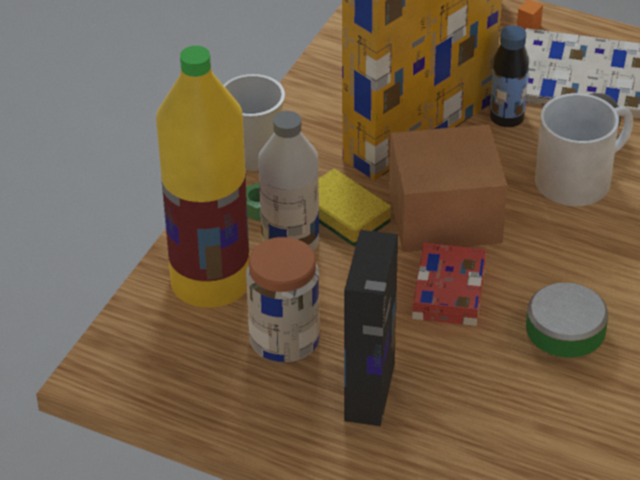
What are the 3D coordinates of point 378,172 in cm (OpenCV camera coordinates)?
(6.8, -7.8, 217.1)

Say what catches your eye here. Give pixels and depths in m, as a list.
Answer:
- mug (578,161): 2.094 m
- bottle (510,78): 2.191 m

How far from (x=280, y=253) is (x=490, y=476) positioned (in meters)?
0.31

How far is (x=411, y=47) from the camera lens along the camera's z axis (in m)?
2.09

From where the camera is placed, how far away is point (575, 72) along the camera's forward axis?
90.47 inches

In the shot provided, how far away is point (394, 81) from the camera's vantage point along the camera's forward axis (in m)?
2.10

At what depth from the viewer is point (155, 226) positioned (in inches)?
124.39

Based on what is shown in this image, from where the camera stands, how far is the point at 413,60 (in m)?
2.10

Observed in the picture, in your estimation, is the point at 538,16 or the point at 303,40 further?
the point at 303,40

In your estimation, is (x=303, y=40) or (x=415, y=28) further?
(x=303, y=40)

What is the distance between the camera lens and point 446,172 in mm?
2052

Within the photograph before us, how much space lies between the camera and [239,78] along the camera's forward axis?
2.17m

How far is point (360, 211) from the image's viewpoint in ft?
6.88

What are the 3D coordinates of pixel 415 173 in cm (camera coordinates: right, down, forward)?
(10.5, -7.3, 205.1)

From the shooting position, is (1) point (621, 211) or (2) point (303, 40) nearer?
(1) point (621, 211)

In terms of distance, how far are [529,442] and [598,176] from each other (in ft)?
1.23

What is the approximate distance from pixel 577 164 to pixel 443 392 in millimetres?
332

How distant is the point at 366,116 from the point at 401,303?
0.23m
